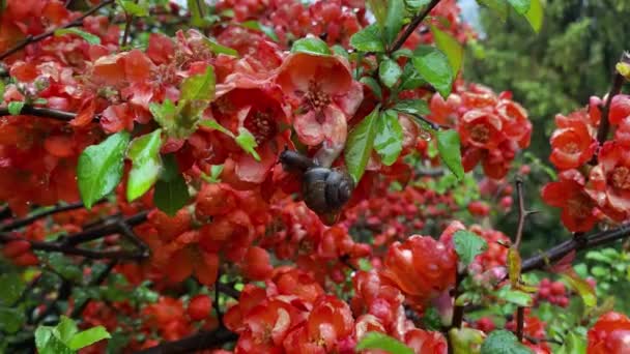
What is the real-world size of the green leaf at column 102, row 168 at its longest?
3.0 cm

To grasp the snail shell at column 326, row 189, what opening width is needed?
2.0 cm

What's the actual width across the flower cluster at column 484, row 126?
5.0 cm

Estimate the green leaf at column 102, row 168's real width, not how big it looks in the image.
1.6 cm

How long does the red flower at column 320, row 96 measure from end to end?
4.0 cm

Find the distance between the flower cluster at column 484, row 126 and the red flower at column 320, row 96.
20.4 cm

